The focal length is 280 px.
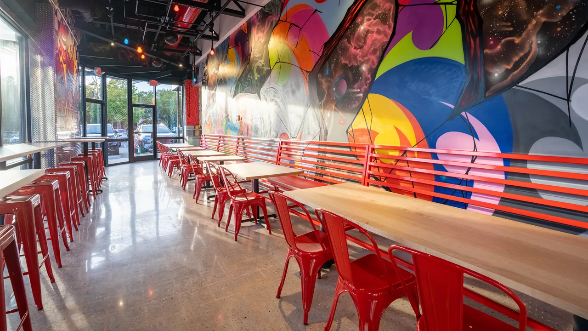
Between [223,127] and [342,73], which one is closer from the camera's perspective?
[342,73]

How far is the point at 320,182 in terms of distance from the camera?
16.5 ft

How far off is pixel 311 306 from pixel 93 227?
3557 mm

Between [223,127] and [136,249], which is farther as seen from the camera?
[223,127]

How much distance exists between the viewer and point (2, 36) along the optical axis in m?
4.27

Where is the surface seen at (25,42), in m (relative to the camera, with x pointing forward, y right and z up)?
(4.89, -4.69, 2.13)

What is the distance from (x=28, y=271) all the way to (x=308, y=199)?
2212 millimetres

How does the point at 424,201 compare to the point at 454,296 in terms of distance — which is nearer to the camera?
the point at 454,296

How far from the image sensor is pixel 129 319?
2.12 metres

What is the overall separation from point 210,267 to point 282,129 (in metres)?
3.86

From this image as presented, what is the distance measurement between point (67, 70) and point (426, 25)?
781cm

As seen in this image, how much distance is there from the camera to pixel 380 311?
162 cm

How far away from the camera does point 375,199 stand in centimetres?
248

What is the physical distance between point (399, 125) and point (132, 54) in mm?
11205

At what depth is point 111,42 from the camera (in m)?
8.99

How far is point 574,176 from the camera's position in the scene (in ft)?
7.23

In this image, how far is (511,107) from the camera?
8.61 ft

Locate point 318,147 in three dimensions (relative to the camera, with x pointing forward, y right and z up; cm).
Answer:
(504, 43, 33)

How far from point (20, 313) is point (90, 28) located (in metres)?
9.44

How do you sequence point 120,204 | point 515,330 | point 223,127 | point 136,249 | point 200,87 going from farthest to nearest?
point 200,87 > point 223,127 > point 120,204 > point 136,249 > point 515,330

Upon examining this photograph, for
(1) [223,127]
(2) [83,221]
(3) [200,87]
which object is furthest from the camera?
(3) [200,87]

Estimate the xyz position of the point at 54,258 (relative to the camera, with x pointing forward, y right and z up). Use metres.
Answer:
(3.14, -2.68, -1.04)

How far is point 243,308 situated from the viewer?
2.27 meters
